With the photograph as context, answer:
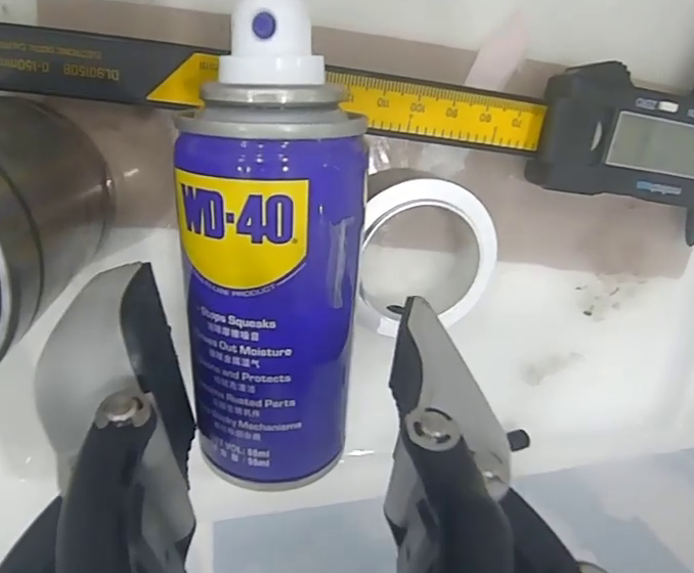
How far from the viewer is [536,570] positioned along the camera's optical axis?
0.077m

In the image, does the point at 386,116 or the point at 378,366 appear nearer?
the point at 386,116

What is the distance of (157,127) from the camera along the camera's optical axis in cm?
13.1

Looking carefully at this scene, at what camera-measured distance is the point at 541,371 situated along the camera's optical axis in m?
0.191

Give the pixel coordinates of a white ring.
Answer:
(432, 243)

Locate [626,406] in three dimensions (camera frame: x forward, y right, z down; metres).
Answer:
(0.207, 0.113, 0.048)

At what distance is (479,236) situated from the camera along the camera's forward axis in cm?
15.9

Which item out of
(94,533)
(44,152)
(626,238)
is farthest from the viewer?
(626,238)

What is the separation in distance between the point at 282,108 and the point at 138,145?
2.47 inches

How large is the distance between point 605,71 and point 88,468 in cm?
15.6

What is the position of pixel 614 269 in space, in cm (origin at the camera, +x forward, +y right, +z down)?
(18.2, 9.3, -0.6)

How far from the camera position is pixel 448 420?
0.317 feet

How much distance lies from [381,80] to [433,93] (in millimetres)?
15

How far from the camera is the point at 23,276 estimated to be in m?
0.074

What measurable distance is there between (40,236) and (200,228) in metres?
0.029

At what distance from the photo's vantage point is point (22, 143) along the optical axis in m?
0.087

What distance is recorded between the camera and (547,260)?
17.4cm

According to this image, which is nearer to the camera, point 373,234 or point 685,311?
point 373,234
